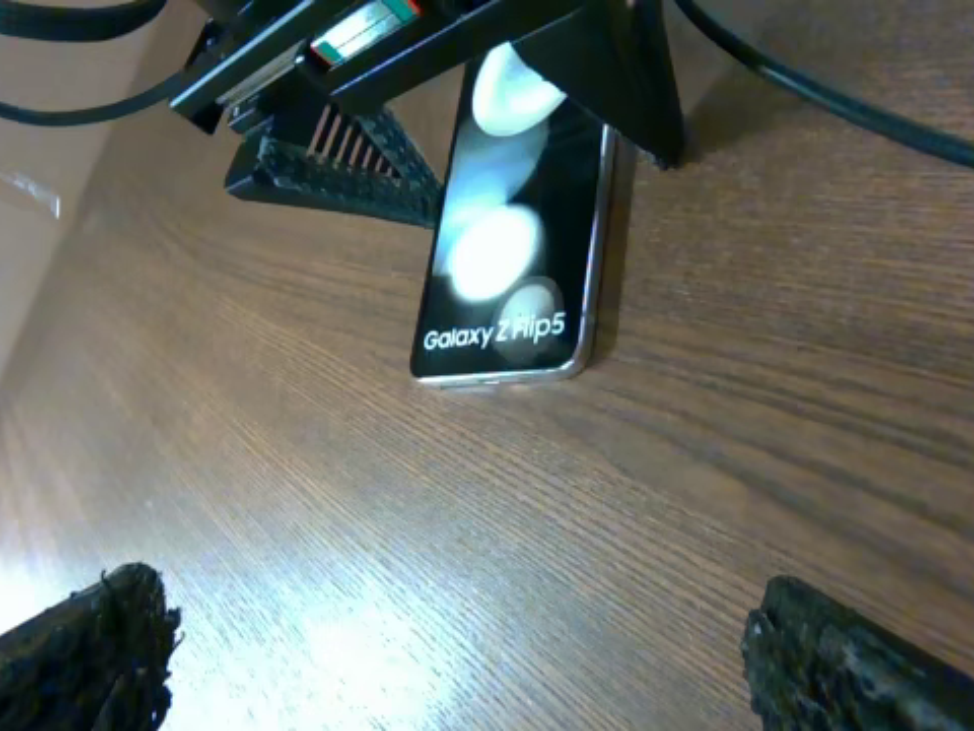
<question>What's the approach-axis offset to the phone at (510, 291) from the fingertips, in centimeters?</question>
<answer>That'd be 13.2 centimeters.</answer>
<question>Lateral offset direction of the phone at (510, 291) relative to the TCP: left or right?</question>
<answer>right</answer>
